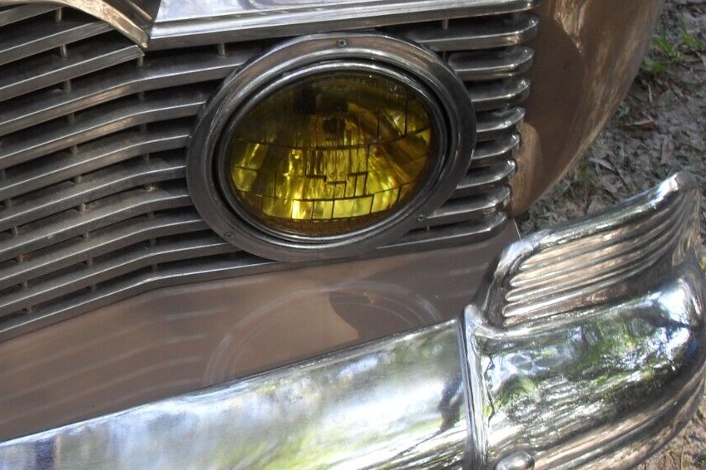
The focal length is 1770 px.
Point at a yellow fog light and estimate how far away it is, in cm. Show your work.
Pixel: (333, 149)
Opposite edges: (191, 183), (473, 111)
Size in pixels = √((473 − 191)² + (183 − 111)²) = 291 px
Actual size ≈ 17.3 cm
Depth = focal length × actual size ÷ size in pixels = 1770 × 17.3 ÷ 291 = 105.2 cm
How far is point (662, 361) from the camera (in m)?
1.062
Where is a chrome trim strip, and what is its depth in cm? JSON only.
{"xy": [340, 4], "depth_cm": 101.7}
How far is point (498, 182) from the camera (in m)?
1.121
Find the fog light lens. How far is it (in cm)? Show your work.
Pixel: (329, 151)
Opposite edges: (226, 181), (431, 124)
Size in pixels = √((431 − 226)² + (181 − 124)²) = 213 px
Actual size ≈ 12.6 cm
Depth = focal length × actual size ÷ size in pixels = 1770 × 12.6 ÷ 213 = 104.7 cm
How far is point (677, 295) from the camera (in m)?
1.075
